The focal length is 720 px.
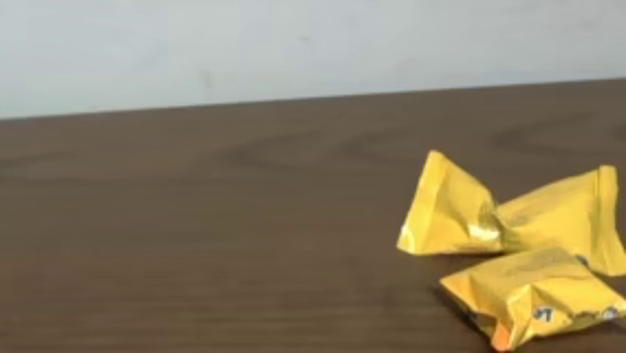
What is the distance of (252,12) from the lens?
1.916 feet

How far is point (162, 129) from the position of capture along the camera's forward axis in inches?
22.39

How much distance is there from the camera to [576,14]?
0.59 m

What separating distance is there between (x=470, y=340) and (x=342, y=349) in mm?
62

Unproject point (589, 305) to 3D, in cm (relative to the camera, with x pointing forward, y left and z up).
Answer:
(32.6, -12.7, -6.0)

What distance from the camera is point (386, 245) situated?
0.41 m

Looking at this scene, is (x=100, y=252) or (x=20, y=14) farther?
(x=20, y=14)

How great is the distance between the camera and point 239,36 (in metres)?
0.59

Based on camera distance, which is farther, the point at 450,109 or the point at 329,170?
the point at 450,109

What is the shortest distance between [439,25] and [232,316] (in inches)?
13.11

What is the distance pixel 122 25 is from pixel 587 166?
0.37 m

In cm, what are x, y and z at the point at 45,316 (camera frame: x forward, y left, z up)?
(37.4, 14.2, -7.4)

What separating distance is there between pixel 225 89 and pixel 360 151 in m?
0.15

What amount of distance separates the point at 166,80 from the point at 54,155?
11.9 centimetres

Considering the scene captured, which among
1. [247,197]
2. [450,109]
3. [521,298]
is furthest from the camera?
[450,109]

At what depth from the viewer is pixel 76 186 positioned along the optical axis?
19.50 inches

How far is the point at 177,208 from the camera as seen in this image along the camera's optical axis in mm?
463

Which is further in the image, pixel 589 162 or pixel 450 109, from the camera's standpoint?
pixel 450 109

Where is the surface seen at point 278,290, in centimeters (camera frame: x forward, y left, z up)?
(38.4, 1.8, -6.1)

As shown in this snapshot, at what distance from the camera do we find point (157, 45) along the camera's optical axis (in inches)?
23.38

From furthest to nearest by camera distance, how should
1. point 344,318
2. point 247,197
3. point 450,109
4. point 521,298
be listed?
1. point 450,109
2. point 247,197
3. point 344,318
4. point 521,298

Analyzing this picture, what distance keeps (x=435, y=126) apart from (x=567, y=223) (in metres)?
0.19

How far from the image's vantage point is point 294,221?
44.3 centimetres
